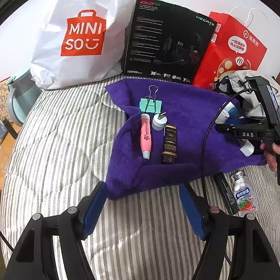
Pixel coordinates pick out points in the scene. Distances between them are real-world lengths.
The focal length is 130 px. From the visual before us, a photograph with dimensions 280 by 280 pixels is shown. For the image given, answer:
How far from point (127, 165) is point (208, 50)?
14.37 inches

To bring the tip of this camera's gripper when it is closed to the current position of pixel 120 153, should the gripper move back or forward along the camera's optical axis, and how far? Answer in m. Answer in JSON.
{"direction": "forward", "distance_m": 0.021}

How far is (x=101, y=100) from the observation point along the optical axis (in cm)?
26.8

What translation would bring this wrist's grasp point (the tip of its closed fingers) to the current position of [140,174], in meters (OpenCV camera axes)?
(-0.002, -0.004, 0.019)

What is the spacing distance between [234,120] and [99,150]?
0.305m

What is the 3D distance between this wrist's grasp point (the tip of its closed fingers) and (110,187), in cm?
3.9

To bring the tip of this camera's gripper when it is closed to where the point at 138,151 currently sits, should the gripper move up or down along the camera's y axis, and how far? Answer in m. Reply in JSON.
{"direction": "up", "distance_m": 0.029}

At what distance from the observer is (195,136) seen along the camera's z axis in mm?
237

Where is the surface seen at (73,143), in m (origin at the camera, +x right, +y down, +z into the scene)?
(-0.109, 0.004, 0.198)

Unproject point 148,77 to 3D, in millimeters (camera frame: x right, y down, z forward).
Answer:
(24, -178, 347)

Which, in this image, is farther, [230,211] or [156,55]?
[156,55]

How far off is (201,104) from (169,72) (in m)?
0.129

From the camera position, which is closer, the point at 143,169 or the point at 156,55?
the point at 143,169

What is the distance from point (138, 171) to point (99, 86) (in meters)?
0.246

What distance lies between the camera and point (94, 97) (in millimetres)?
271

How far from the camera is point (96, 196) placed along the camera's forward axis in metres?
0.089

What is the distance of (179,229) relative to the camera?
0.464 feet

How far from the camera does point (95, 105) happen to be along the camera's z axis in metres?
0.255

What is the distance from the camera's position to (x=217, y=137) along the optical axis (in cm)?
24.7

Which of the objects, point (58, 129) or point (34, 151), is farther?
point (58, 129)

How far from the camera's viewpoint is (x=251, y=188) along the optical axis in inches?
6.01

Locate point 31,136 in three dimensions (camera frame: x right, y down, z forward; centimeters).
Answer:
(-21.0, -1.1, 19.0)

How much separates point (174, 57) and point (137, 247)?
407mm

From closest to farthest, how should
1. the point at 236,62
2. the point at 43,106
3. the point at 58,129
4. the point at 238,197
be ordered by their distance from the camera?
the point at 238,197
the point at 58,129
the point at 43,106
the point at 236,62

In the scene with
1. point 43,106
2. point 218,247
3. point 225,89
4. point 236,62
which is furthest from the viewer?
point 225,89

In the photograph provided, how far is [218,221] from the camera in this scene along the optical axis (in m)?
0.056

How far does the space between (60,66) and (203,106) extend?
1.163 feet
